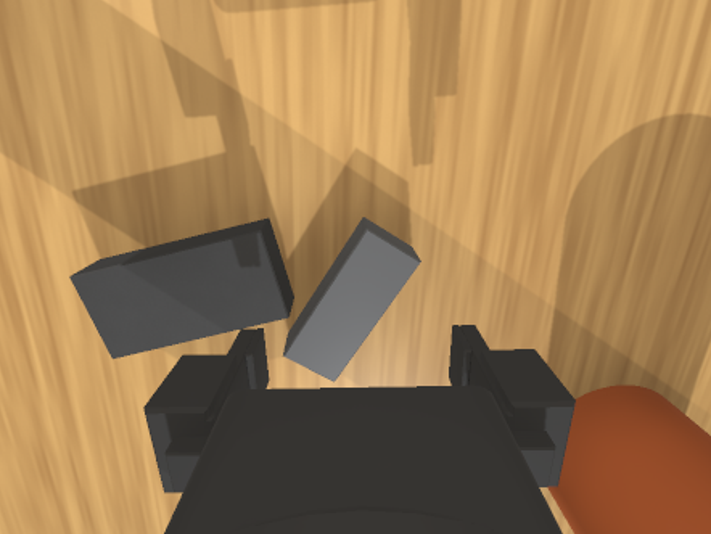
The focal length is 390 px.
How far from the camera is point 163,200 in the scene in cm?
16.8

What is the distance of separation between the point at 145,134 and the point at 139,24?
3.9cm

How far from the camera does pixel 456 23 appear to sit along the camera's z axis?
0.494 ft

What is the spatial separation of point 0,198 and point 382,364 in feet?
0.600

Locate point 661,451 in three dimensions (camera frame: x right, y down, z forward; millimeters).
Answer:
(133, 80, 172)

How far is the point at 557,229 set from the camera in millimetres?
181

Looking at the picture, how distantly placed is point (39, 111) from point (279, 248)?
0.348 feet

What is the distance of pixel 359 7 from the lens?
5.80 inches

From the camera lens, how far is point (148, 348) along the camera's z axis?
16.6 centimetres

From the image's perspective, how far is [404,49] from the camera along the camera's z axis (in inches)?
6.02

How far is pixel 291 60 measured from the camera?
152 mm

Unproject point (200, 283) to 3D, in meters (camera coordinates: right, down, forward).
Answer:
(-0.062, 0.007, 0.157)

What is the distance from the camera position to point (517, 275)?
188 mm

